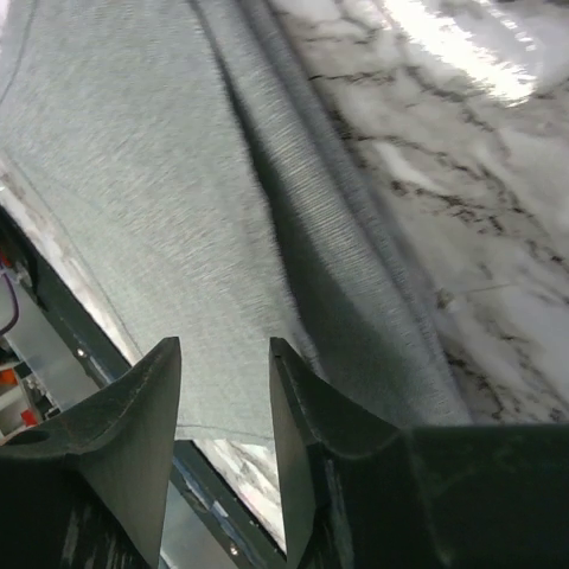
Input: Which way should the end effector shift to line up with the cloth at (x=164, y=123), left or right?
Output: left
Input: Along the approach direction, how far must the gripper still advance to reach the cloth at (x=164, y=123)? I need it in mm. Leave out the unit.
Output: 86
